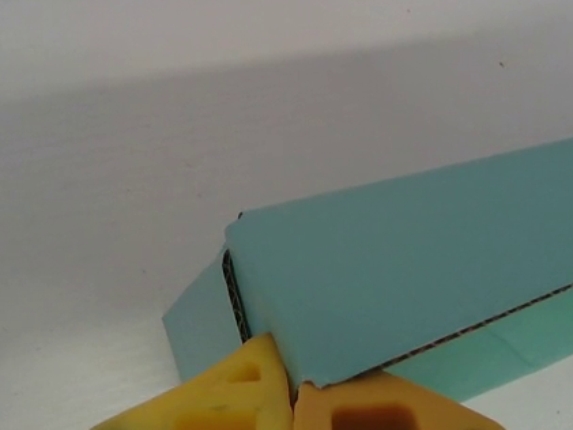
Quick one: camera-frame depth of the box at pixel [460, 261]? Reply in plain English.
It's roughly 9.0 cm from the lens.
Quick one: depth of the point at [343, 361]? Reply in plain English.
It's roughly 7.8 cm from the lens.
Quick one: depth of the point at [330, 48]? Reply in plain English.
It's roughly 22.6 cm from the lens.
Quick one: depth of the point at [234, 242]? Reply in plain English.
It's roughly 8.8 cm from the lens.
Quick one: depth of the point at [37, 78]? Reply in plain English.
It's roughly 18.6 cm from the lens.
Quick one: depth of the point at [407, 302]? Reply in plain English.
It's roughly 8.4 cm from the lens.
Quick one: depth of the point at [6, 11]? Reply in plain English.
It's roughly 18.7 cm from the lens.
